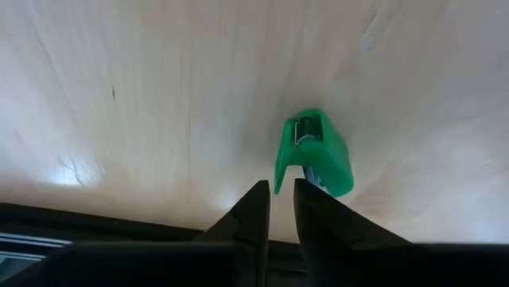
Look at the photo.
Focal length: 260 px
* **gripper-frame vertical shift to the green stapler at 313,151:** 0.02 m up
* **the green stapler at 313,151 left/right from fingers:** 0.01 m to the right
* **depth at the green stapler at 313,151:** 0.09 m
